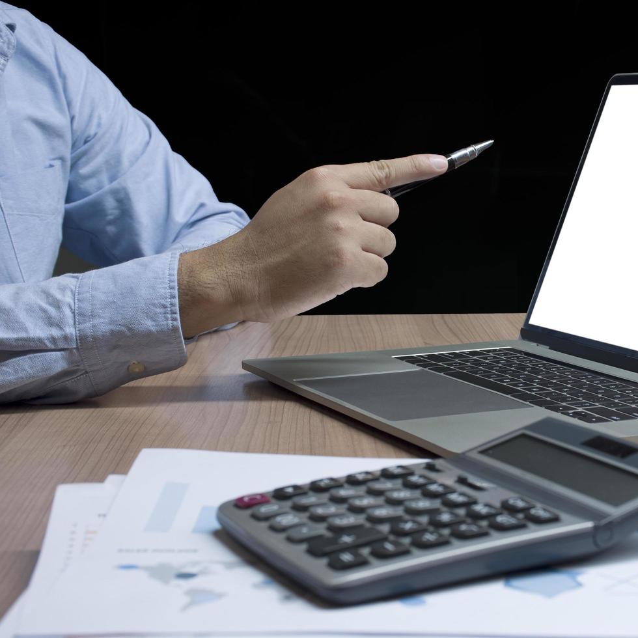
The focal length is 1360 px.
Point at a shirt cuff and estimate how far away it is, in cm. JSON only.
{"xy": [129, 321], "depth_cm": 82.8}
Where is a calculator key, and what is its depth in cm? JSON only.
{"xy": [344, 541], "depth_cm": 55.8}
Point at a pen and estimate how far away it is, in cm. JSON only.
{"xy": [452, 165], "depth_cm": 91.7}
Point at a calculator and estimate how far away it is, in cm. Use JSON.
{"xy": [462, 512], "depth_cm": 58.2}
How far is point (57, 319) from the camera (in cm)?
82.3
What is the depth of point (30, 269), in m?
1.188
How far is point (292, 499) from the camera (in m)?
0.597
